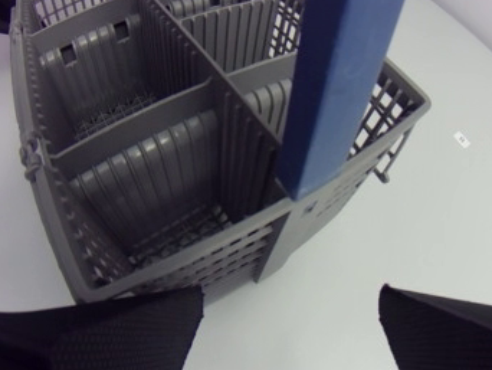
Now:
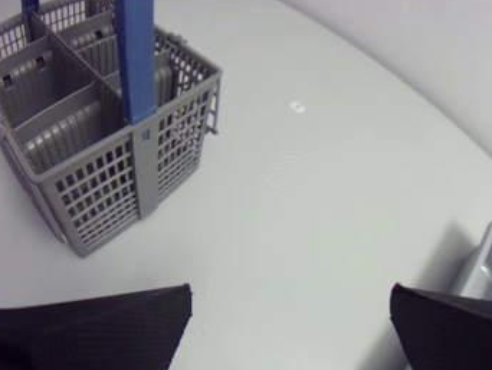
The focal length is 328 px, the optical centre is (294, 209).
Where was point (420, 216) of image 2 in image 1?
out of view
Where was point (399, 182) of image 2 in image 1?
out of view
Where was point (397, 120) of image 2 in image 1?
out of view
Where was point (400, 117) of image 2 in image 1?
out of view
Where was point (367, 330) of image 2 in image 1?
out of view
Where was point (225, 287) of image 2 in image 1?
out of view
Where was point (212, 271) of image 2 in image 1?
[356, 366]
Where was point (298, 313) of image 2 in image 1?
out of view
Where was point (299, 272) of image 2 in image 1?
out of view
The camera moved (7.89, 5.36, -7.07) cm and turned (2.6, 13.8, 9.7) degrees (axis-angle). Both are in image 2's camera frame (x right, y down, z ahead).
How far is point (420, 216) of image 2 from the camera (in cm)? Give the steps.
Match in image 1: out of view, so can't triangulate
Estimated depth ≈ 37.8 cm
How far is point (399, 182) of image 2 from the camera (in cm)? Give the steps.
Match in image 1: out of view, so can't triangulate
Estimated depth ≈ 39.7 cm
